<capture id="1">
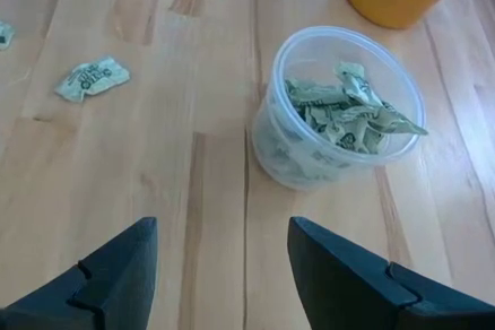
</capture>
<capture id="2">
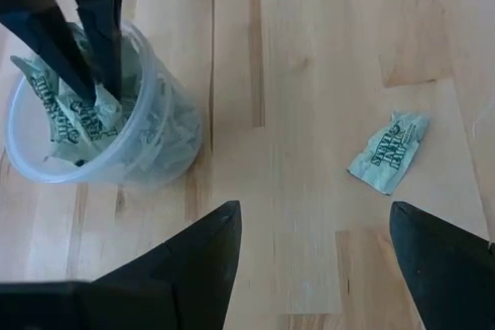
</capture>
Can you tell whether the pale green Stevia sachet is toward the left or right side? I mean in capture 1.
left

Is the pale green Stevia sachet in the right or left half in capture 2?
right

